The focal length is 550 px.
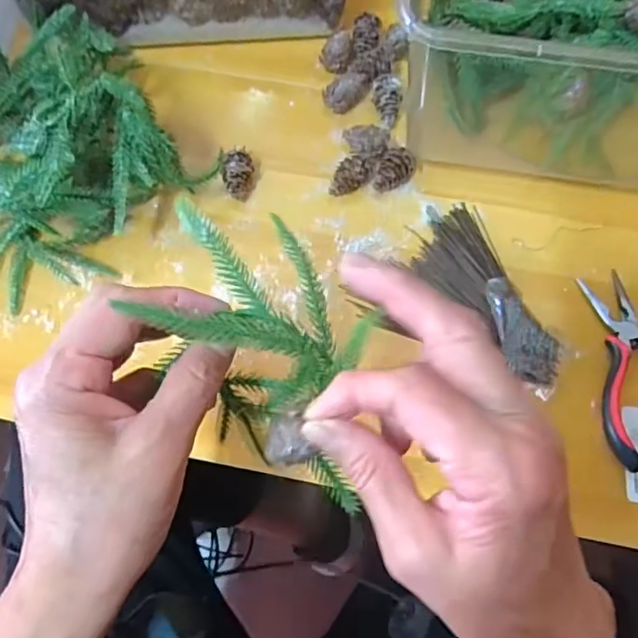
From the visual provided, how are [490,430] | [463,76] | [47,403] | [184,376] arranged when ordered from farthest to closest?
[463,76] → [184,376] → [47,403] → [490,430]

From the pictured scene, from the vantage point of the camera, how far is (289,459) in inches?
8.64

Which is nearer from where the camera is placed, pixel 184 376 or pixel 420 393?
pixel 420 393

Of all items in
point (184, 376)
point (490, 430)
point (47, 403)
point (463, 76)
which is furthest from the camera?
point (463, 76)

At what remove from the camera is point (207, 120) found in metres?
0.438

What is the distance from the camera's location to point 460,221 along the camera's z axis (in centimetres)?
39.9

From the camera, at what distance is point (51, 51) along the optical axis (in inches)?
16.02

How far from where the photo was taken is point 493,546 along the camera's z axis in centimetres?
17.1

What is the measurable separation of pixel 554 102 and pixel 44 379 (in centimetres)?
37.2

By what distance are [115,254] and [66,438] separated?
0.229 metres

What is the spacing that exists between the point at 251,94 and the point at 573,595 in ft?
1.313

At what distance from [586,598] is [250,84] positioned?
0.411 meters

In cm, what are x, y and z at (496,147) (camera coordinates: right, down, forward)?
(13.3, -12.9, 41.5)

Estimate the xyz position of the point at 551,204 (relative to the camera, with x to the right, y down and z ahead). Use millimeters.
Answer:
(184, -91, 437)

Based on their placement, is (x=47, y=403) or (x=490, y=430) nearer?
(x=490, y=430)

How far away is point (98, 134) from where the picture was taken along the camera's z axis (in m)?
0.393

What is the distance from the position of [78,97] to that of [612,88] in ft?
1.193

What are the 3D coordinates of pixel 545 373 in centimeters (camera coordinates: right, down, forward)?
(14.6, 3.5, 35.6)

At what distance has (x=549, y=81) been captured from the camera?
38.9 centimetres

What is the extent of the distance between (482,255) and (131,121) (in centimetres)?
25.1

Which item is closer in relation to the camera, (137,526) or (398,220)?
(137,526)

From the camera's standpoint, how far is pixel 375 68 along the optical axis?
1.395 ft

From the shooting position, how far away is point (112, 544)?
189 millimetres
